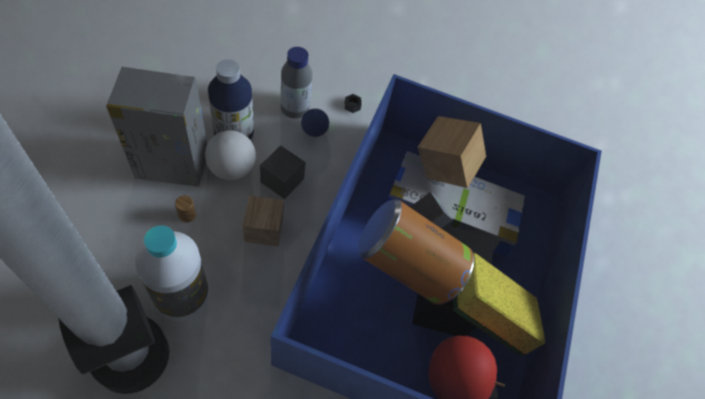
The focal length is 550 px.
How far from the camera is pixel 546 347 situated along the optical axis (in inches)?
25.47

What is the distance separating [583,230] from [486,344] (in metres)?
0.19

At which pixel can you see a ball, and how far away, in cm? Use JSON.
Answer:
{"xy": [315, 122], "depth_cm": 80.7}

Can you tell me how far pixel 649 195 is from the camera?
86.4 centimetres

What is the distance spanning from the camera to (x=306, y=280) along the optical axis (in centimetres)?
63.7

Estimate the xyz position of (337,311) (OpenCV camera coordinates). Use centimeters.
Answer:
(-1.9, 14.3, 70.3)

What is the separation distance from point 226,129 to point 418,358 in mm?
405

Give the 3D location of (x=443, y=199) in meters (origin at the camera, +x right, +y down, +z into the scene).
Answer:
(0.125, -0.001, 0.754)

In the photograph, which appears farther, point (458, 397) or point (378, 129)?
point (378, 129)

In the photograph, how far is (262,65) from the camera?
90.1cm

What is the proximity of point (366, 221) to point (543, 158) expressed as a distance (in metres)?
0.27

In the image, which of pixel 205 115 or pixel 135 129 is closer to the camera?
pixel 135 129

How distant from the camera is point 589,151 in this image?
743mm

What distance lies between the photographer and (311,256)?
0.61 m

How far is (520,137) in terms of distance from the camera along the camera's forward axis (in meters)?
0.77

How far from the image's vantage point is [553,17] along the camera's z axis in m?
1.05

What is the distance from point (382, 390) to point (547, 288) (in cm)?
28.6

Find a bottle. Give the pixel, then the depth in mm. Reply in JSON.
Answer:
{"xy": [231, 100], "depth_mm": 730}

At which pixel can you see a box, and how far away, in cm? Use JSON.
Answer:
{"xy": [465, 204], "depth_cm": 75.6}

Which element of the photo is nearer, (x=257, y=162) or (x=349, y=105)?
(x=257, y=162)
